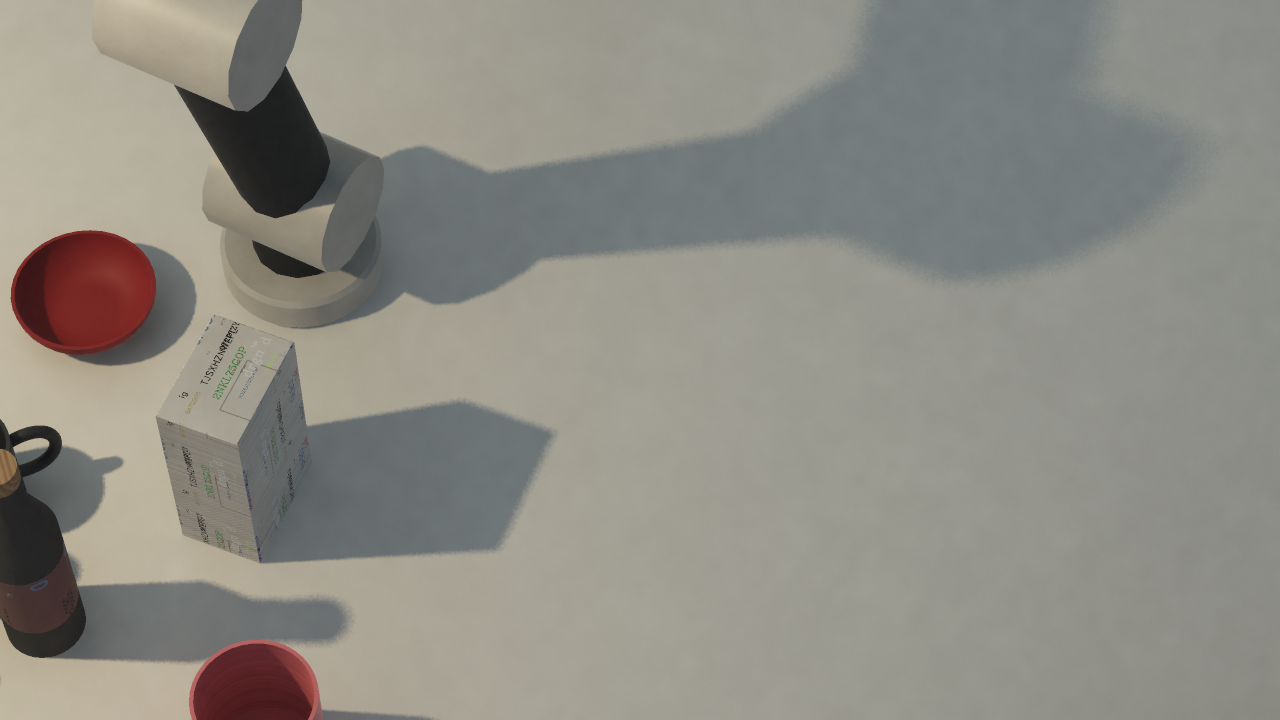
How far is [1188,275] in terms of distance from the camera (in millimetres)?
2371

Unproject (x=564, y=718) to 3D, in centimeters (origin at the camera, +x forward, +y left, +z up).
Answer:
(214.3, 5.6, -26.6)

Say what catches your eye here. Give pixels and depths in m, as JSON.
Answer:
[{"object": "box", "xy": [235, 437], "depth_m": 2.062}]

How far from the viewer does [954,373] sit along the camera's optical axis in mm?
2314

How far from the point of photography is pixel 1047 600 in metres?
2.205

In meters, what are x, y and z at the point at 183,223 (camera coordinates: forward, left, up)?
(2.377, 0.376, 0.113)

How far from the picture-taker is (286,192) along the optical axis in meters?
2.183

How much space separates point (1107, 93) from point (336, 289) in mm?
687

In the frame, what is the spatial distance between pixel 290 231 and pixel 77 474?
0.253 meters

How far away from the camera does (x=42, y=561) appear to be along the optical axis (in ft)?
6.728

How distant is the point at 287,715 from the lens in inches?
84.06

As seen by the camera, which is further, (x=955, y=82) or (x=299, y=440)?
(x=955, y=82)

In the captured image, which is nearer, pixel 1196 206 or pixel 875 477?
pixel 875 477

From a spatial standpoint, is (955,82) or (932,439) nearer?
(932,439)

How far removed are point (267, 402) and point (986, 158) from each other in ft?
2.252

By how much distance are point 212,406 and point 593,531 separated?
32.8 centimetres

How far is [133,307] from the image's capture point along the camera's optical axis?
91.45 inches

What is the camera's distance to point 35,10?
8.183ft
